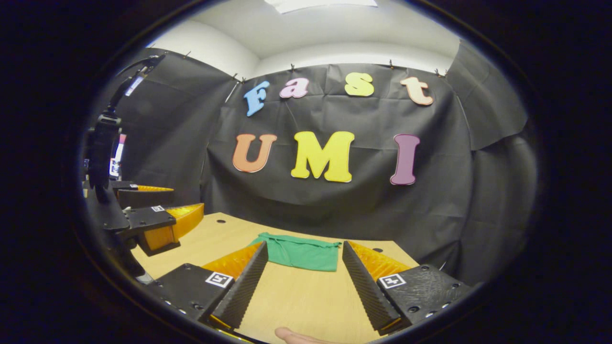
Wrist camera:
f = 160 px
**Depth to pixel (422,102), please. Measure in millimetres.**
About 645 millimetres from the camera.

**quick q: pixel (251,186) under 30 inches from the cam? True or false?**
False.

